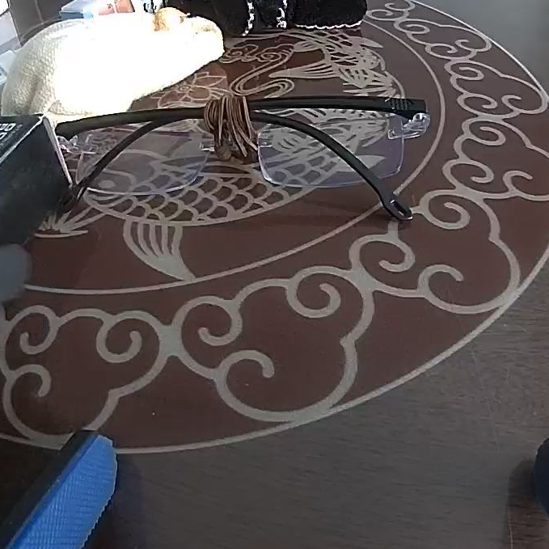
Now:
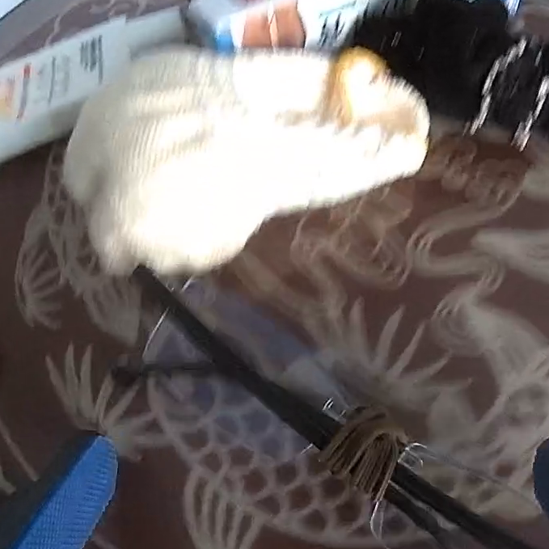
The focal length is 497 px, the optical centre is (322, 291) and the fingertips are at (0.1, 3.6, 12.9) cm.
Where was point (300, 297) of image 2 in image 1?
[170, 122]
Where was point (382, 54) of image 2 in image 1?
[183, 8]
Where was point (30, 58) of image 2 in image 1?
out of view
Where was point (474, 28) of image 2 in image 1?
out of view
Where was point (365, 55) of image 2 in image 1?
[172, 7]
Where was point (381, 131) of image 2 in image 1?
[192, 34]
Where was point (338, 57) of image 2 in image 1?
[157, 12]
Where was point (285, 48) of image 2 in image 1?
[124, 12]
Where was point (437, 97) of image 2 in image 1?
[222, 18]
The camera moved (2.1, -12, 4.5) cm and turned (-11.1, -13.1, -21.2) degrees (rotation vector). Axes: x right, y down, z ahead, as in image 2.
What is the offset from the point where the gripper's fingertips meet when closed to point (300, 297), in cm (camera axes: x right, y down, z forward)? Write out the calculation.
Same point in image 1: (170, 122)
Lens distortion: large, but it mostly cancels out here
Without the rotation = (170, 122) rotated by (11.1, 13.1, 21.2) degrees = (371, -13)
Parallax in y = -13 - 297 = -310 px
Pixels from centre = -13 - 291 = -304 px
Depth = (focal length · move down - pixels from centre · move ahead) / parallax = (497 · (-12) - (-304) · 4.5) / (-310) = (-5964 - (-1368)) / (-310) = -4596 / (-310) = 14.8 cm
Right of the camera = (x - centre x) · depth / focal length = (300 - 322) · 14.8 / 497 = -0.7 cm
Down from the camera = (y - centre y) · depth / focal length = (297 - 291) · 14.8 / 497 = 0.2 cm
Offset = (right, down, depth) - fingertips = (-0.7, 0.2, 14.8) - (0.1, 3.6, 12.9) = (-0.8, -3.4, 1.9) cm
Would closing now pinch that exact spot? no
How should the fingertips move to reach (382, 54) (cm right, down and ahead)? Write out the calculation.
Same point in image 1: (183, 8)
Lens distortion: too large to triangulate
Estimated depth ≈ 15.1 cm
Right of the camera ≈ 2.0 cm
Down from the camera ≈ -7.9 cm
Offset = (right, down, depth) - fingertips = (2.0, -7.9, 15.1) - (0.1, 3.6, 12.9) = (1.9, -11.5, 2.2) cm
Would closing now pinch that exact spot? no
